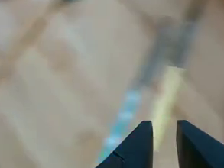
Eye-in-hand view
Looking at point (119, 156) and point (180, 5), what sits nearer the lens is point (119, 156).
Of the pale yellow handle at pixel (165, 100) and point (3, 16), the one in front from the camera's view is the pale yellow handle at pixel (165, 100).
Point (52, 86) is at a depth of 0.356 metres.
